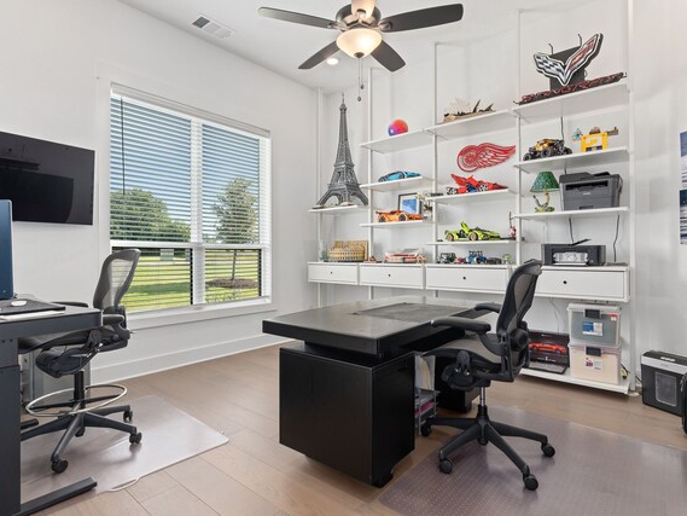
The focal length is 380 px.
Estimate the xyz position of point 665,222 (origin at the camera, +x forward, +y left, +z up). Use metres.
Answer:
(3.02, -2.47, 0.27)

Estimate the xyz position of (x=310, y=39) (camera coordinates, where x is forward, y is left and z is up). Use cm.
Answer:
(388, 33, 222)

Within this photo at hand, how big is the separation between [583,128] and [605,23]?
0.87 metres

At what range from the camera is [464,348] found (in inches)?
77.5

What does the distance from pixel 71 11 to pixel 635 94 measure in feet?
15.0

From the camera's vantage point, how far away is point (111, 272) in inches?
92.7

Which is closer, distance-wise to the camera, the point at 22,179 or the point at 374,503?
the point at 374,503

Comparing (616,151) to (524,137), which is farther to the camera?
(524,137)

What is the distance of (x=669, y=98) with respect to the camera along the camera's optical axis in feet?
9.78

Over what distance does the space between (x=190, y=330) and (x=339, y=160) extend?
262 centimetres

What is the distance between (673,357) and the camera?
8.81ft

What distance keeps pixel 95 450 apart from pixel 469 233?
3.27 m

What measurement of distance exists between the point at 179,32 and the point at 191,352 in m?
3.10

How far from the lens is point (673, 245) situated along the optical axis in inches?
117

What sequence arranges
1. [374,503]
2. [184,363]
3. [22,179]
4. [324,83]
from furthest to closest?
[324,83] > [184,363] > [22,179] > [374,503]

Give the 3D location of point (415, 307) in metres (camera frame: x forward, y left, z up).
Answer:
(2.49, -0.46, -0.32)

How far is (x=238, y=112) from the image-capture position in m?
4.17

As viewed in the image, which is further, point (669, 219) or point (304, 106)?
point (304, 106)

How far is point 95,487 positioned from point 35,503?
0.75ft

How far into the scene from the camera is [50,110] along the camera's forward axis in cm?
285

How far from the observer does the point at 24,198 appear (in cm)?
269

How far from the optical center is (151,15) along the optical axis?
3428 mm

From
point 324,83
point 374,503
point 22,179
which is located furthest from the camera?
point 324,83
